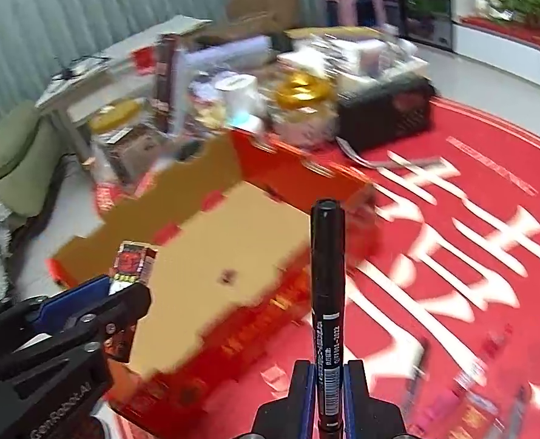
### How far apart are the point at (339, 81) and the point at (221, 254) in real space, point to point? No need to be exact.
31 cm

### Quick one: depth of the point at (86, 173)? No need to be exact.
188 cm

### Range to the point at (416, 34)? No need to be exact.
209 cm

